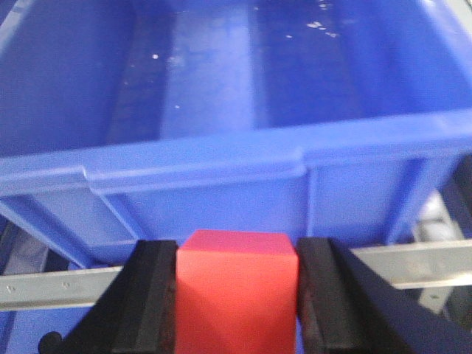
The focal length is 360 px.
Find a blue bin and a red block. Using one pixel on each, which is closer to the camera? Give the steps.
Blue bin: at (161, 119), depth ≈ 46.6 cm
Red block: at (238, 276), depth ≈ 9.4 cm
Comparison: 9.4 < 46.6
Closer: red block
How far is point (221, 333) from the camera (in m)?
0.094
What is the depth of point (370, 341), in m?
0.070
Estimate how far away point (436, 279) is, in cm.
32.6
